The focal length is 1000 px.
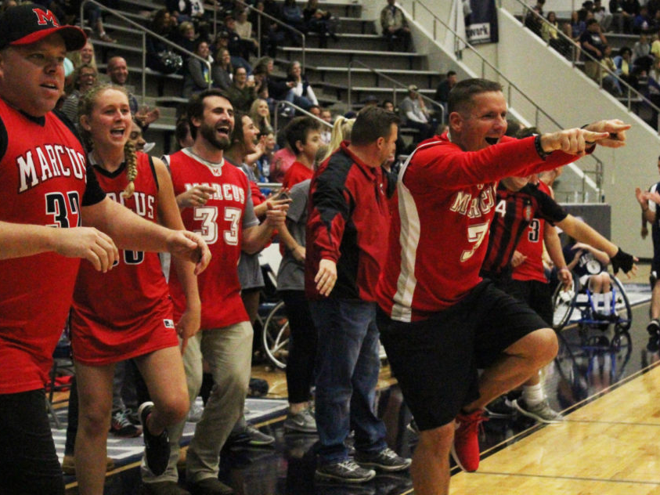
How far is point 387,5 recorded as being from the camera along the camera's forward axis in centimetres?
2315

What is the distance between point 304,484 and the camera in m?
5.20

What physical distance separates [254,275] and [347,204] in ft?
4.95

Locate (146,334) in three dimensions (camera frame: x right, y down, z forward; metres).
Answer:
(-0.79, 0.37, 4.24)

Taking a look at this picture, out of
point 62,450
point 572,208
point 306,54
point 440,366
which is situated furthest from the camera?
point 306,54

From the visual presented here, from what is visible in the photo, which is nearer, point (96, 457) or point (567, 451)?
point (96, 457)

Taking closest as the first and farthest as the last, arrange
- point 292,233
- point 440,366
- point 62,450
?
point 440,366
point 62,450
point 292,233

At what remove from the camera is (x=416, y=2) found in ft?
77.1

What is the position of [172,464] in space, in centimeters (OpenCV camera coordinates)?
(-76, 105, 483)

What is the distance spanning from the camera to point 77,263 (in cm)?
326

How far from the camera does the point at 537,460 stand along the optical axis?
5.67 metres

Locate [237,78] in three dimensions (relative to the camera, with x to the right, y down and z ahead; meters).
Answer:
(-1.30, -2.37, 13.95)

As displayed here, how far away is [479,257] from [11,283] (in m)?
2.08

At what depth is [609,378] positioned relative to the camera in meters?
8.35

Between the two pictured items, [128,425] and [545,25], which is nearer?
[128,425]

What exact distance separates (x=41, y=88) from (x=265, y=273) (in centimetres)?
578

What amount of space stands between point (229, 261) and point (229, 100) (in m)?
0.92

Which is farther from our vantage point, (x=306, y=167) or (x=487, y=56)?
(x=487, y=56)

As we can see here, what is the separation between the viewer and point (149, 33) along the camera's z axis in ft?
42.8

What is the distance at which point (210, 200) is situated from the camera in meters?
5.21

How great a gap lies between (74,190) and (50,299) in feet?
1.19

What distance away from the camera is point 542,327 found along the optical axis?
420 cm

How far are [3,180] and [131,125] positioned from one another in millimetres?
1595
